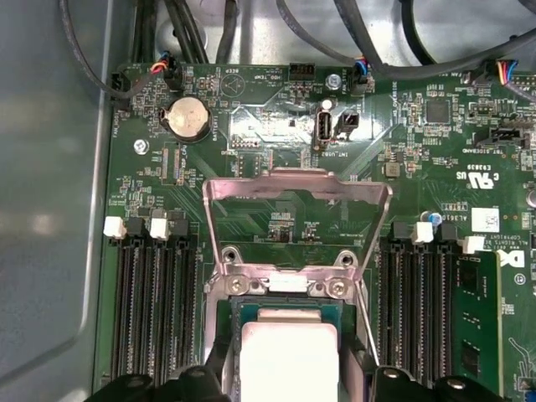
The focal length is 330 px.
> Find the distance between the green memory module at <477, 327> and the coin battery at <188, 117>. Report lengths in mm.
156
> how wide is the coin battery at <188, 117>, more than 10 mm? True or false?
true
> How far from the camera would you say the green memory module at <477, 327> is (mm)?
133
